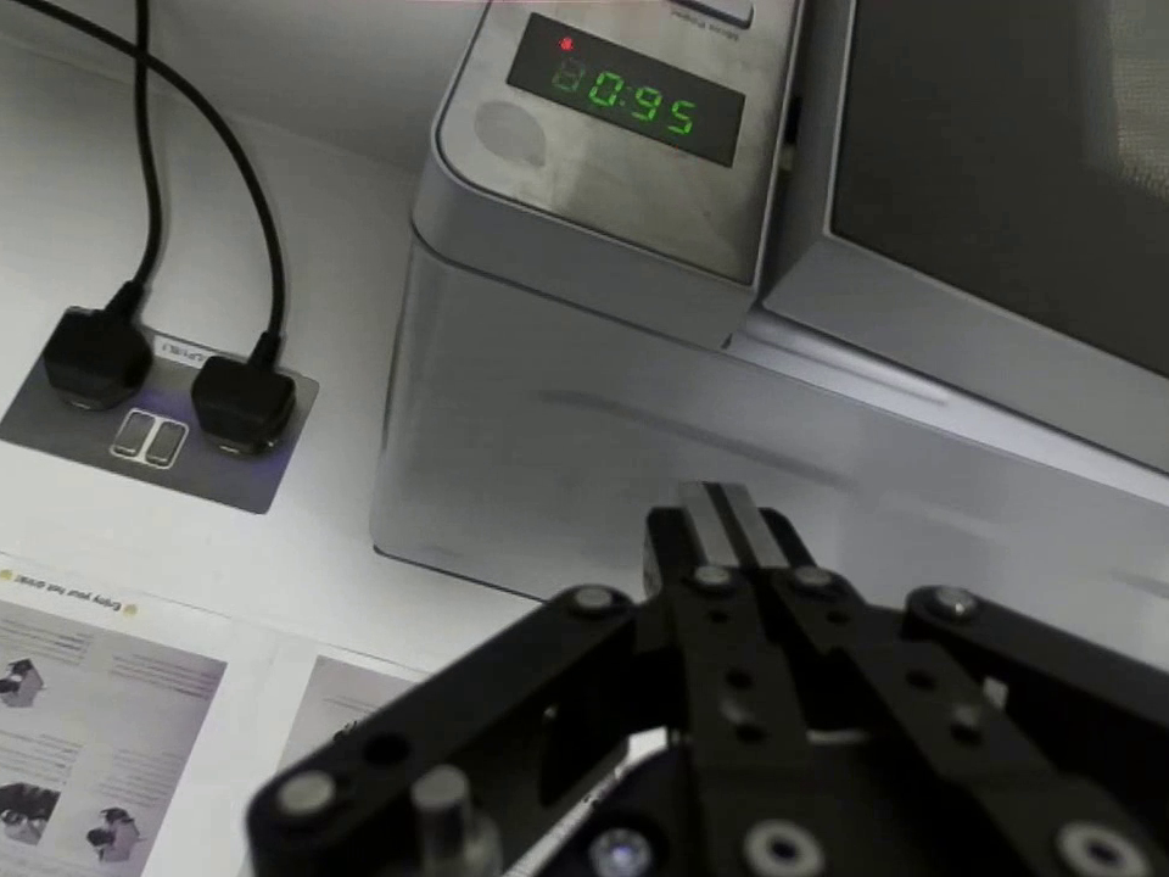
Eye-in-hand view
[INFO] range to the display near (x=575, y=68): 8 in.
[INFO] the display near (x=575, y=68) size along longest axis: 2 in.
